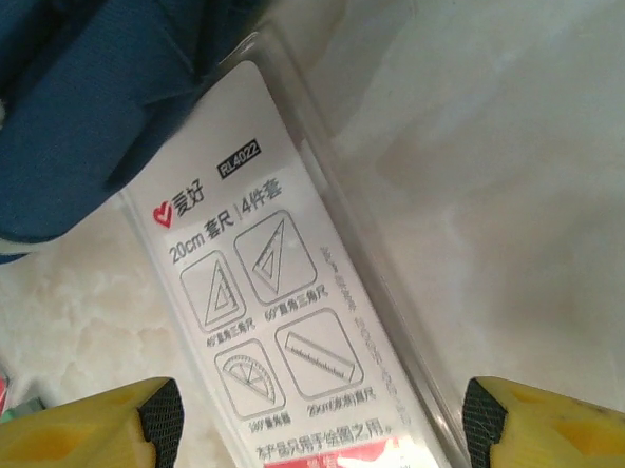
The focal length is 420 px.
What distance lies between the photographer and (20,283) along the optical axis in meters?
0.209

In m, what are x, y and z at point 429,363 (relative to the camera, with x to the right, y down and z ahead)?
(0.034, 0.037, 0.119)

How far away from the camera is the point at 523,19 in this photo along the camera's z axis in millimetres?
96

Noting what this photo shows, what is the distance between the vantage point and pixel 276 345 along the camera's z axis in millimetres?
141

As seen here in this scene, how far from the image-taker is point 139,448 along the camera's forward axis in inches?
2.95

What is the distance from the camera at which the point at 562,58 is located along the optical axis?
94mm

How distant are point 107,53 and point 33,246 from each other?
0.263 ft

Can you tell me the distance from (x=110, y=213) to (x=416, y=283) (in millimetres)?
125

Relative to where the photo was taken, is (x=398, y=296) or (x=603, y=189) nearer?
(x=603, y=189)

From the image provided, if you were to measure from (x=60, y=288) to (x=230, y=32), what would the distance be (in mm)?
148

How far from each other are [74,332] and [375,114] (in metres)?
0.171

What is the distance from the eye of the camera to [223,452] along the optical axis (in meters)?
0.162

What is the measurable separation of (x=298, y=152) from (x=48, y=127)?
65 mm

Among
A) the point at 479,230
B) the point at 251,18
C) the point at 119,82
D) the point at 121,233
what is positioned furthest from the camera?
the point at 121,233

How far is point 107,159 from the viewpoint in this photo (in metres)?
0.102

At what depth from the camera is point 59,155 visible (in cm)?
10.2

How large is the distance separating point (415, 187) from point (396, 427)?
2.84 inches

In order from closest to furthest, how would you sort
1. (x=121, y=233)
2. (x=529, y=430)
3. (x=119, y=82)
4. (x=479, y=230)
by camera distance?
1. (x=529, y=430)
2. (x=119, y=82)
3. (x=479, y=230)
4. (x=121, y=233)

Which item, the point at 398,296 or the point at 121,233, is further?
the point at 121,233

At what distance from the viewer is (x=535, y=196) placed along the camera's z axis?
100mm

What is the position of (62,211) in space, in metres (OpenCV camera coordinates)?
(-0.070, -0.006, 0.118)

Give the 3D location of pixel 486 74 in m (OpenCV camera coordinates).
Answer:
(0.043, -0.039, 0.101)
